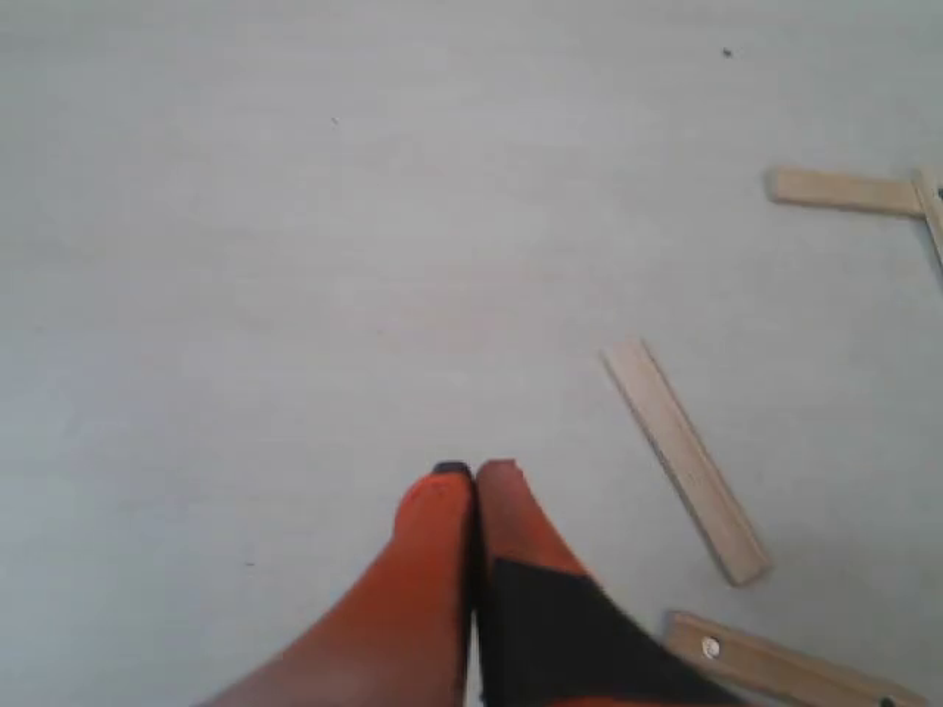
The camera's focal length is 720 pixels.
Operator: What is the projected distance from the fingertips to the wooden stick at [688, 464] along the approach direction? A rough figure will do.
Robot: Still 17 cm.
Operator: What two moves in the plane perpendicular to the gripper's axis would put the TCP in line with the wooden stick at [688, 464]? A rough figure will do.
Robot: Move the gripper 9 cm to the right and 10 cm down.
